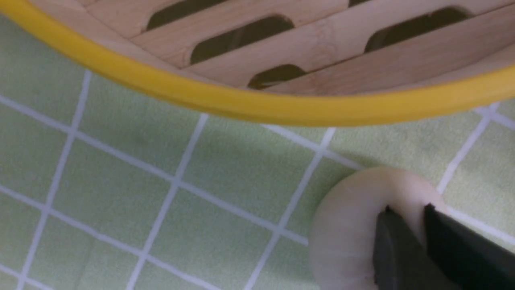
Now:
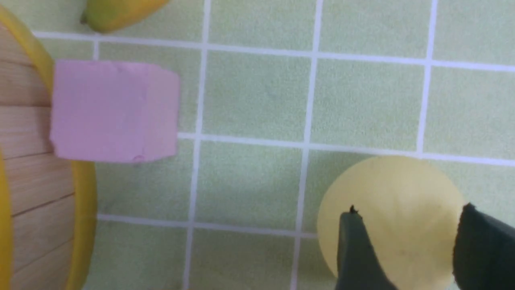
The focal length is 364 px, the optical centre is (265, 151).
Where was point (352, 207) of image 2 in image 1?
moved
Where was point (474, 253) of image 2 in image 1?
on the gripper
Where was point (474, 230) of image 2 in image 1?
on the gripper
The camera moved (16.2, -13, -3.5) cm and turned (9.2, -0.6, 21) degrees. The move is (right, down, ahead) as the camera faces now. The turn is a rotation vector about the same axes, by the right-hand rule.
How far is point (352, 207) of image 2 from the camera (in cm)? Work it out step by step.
Match in image 1: it moved, so can't triangulate
Estimated depth ≈ 13.3 cm
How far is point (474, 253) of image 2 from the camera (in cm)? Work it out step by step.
Match in image 1: it moves with the camera, so can't triangulate
Estimated depth ≈ 9.7 cm
